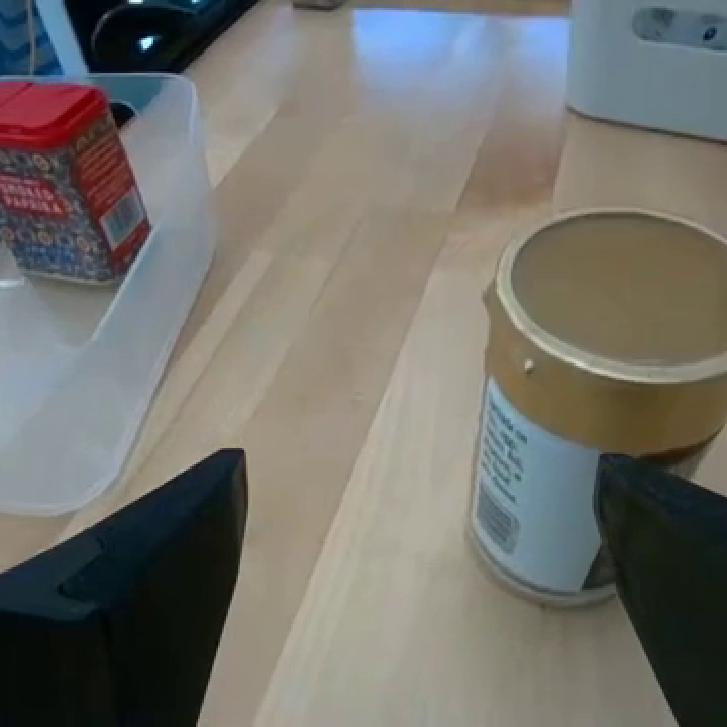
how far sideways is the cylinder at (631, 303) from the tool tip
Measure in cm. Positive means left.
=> -5.2
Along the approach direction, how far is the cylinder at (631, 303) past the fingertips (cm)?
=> 4.3
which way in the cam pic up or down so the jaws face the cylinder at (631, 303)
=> up
